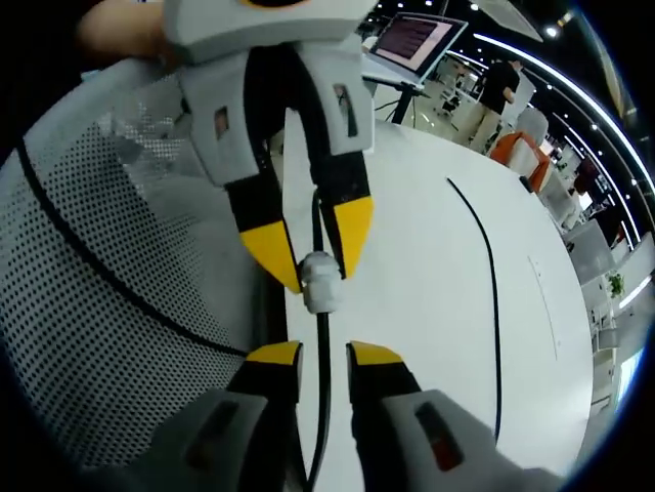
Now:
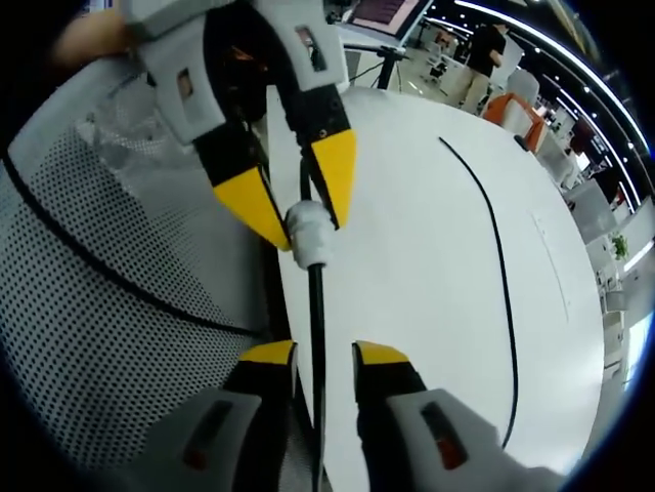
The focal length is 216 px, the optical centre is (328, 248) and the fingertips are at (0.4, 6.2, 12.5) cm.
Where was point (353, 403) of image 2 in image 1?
[348, 404]
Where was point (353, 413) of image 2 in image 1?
[348, 414]
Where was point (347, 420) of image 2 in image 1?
[342, 423]
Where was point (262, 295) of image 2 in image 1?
[262, 316]
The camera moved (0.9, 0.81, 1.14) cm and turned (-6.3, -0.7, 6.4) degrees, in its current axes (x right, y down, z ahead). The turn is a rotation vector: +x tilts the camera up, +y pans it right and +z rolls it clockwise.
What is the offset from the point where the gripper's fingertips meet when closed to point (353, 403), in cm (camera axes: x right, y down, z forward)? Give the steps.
Same point in image 1: (348, 404)
Lens distortion: too large to triangulate
Depth ≈ 16.0 cm
Right of the camera ≈ 2.3 cm
Down from the camera ≈ 14.2 cm
Offset = (right, down, depth) - fingertips = (2.3, 14.2, 16.0) - (0.4, 6.2, 12.5) = (1.9, 8.0, 3.5) cm
Between the fingers? no
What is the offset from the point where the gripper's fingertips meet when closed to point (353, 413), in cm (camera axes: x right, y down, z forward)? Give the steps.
Same point in image 1: (348, 414)
Lens distortion: too large to triangulate
Depth ≈ 15.4 cm
Right of the camera ≈ 2.3 cm
Down from the camera ≈ 15.1 cm
Offset = (right, down, depth) - fingertips = (2.3, 15.1, 15.4) - (0.4, 6.2, 12.5) = (1.9, 8.9, 2.9) cm
Between the fingers? no
